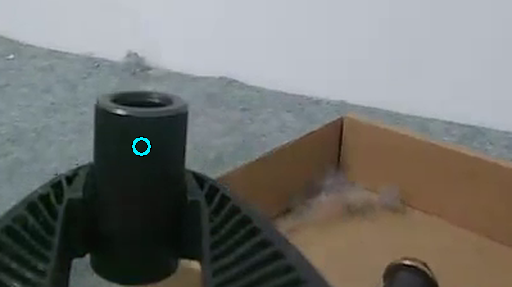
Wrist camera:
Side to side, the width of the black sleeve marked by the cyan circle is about 2cm.
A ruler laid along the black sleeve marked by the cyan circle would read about 4cm.
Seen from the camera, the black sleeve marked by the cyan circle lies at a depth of 11cm.
